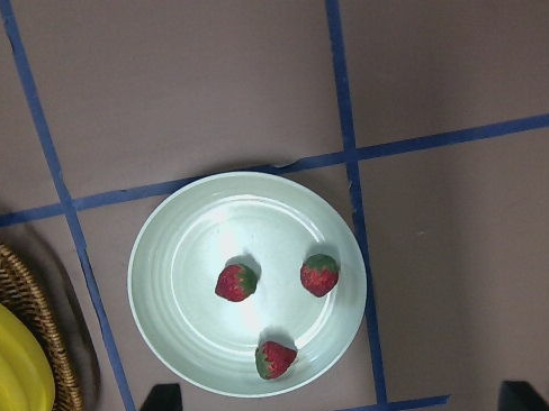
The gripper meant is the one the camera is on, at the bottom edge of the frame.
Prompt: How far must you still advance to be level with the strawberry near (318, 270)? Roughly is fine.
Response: about 0.26m

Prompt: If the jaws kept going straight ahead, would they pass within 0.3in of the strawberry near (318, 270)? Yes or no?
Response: no

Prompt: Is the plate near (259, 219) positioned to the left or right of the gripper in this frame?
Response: left

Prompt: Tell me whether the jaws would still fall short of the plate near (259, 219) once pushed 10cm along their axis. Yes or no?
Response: yes

